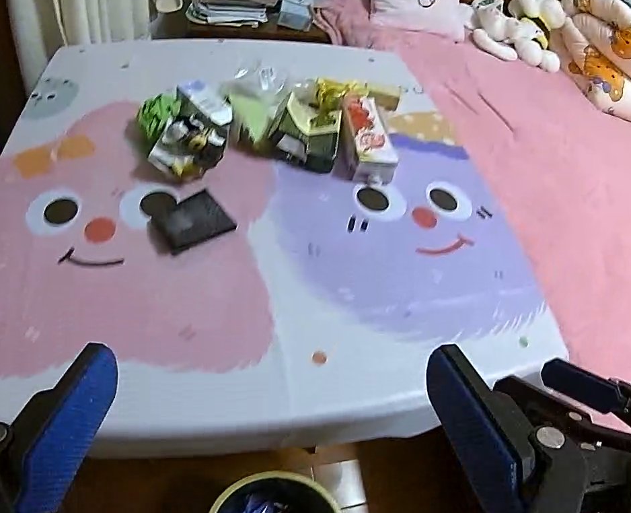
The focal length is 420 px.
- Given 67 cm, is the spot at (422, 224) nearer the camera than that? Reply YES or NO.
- YES
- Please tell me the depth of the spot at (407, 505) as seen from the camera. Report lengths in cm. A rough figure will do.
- Around 87 cm.
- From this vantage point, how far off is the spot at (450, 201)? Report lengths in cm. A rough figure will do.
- Approximately 51 cm.
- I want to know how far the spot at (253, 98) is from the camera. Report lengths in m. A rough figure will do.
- The camera is 0.55 m from the spot at (253, 98).
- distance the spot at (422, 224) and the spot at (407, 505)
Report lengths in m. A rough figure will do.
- About 0.76 m apart.
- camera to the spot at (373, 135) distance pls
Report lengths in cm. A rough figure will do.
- Approximately 50 cm.
